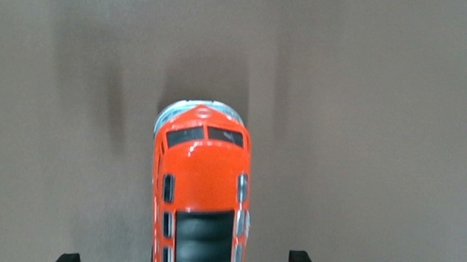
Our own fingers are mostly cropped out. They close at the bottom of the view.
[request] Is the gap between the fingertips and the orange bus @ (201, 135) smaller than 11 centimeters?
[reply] Yes
